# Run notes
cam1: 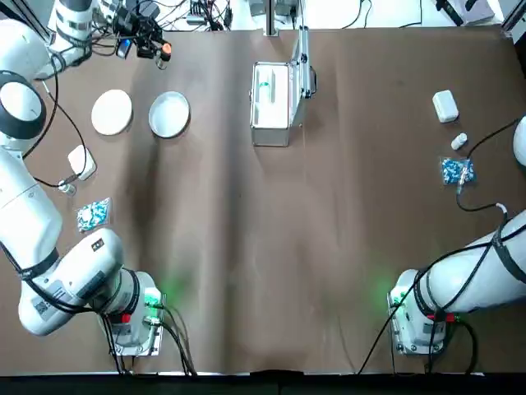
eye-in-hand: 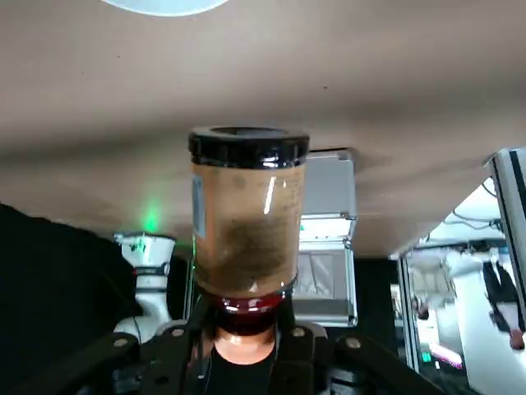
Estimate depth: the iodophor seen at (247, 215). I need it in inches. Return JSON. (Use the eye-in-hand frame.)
{"answer_in": 4.1}
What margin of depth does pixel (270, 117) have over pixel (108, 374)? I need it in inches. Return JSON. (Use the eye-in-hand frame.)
{"answer_in": 13.4}
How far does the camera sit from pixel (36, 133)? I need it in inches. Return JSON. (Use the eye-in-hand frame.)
{"answer_in": 19.0}
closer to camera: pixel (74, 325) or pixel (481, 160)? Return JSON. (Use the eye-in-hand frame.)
{"answer": "pixel (481, 160)"}
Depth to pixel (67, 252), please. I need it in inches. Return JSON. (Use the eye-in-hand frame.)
{"answer_in": 40.5}
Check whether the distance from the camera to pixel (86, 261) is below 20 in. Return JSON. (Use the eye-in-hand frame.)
{"answer": false}
